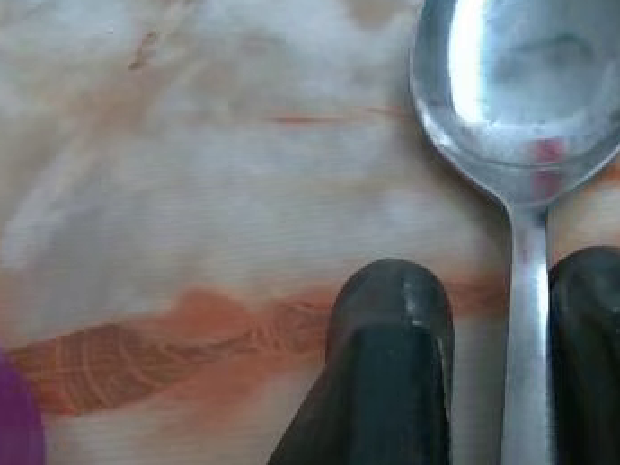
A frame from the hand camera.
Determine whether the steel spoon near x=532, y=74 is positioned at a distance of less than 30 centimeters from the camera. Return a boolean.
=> true
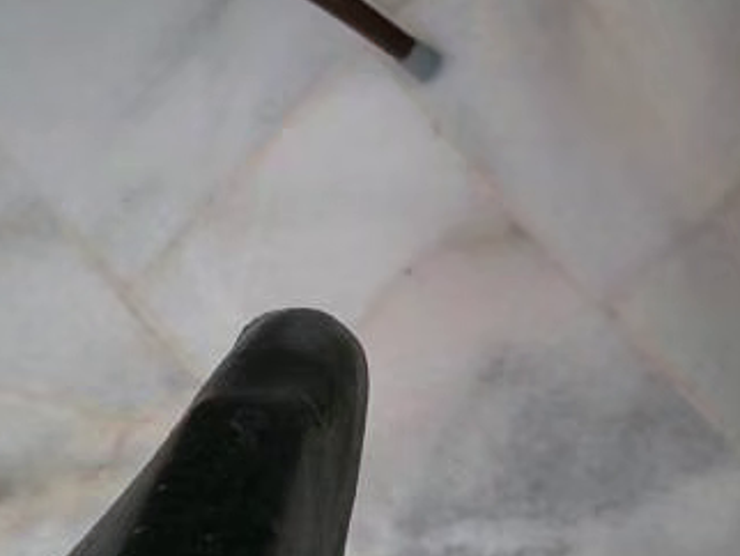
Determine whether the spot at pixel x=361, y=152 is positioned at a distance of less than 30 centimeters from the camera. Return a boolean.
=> false
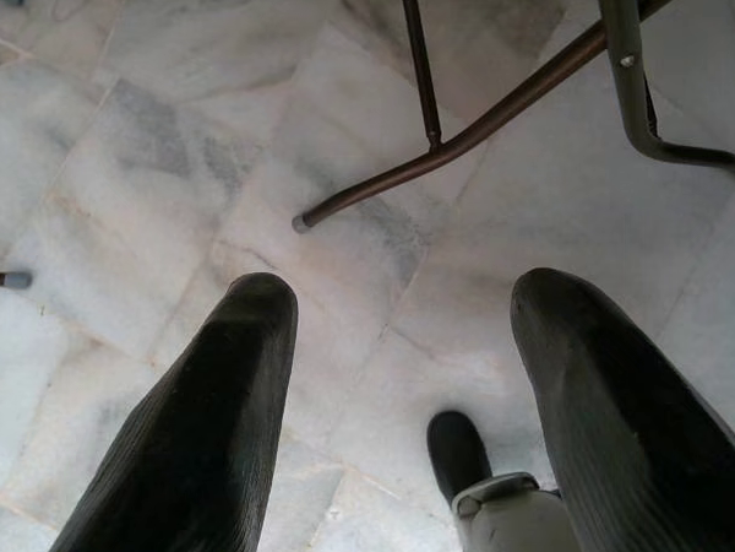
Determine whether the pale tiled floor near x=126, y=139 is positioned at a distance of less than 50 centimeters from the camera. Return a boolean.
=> false
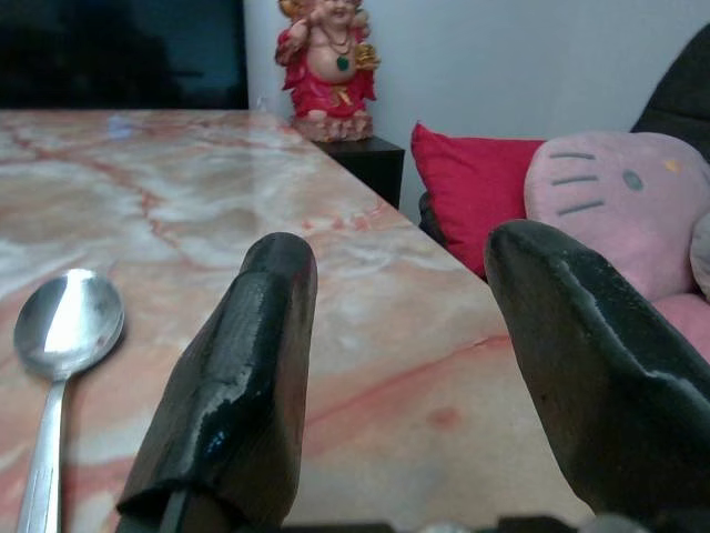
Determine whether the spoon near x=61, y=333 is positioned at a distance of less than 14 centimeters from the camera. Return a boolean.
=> false
